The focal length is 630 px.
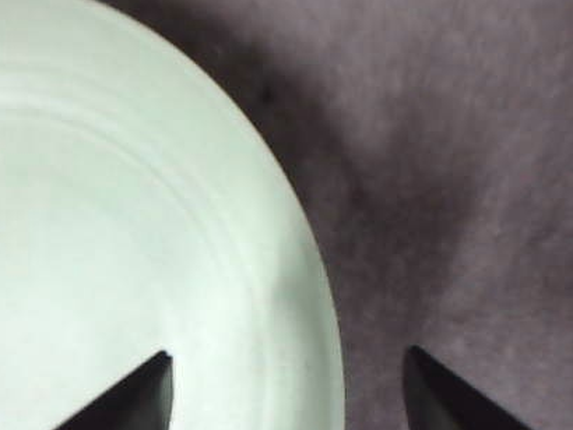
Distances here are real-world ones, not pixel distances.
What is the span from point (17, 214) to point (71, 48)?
0.161 ft

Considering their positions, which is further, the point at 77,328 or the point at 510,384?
the point at 77,328

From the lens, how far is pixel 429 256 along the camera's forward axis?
0.155m

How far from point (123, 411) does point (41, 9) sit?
10.6 cm

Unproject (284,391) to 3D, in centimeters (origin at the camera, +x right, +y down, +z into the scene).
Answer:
(-0.1, 4.3, 15.1)

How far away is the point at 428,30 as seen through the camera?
6.20 inches

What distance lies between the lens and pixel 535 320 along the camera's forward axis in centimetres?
15.0

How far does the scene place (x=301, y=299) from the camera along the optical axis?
0.144m

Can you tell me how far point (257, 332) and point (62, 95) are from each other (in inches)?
3.36

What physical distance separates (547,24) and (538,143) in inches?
1.13

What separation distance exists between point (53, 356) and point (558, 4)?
157 mm

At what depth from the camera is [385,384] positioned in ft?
0.511

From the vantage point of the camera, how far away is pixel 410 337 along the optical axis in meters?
0.155

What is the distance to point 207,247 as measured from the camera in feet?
0.534

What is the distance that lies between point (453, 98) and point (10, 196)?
0.401 feet

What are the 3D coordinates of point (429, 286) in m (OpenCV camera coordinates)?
(0.035, 0.018, 0.155)

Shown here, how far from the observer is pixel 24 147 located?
177 mm

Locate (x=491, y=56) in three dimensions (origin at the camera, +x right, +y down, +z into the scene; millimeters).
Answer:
(50, -39, 154)

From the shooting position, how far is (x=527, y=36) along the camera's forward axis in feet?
0.502

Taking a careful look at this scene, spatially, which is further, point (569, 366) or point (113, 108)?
point (113, 108)

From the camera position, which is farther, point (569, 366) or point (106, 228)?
point (106, 228)
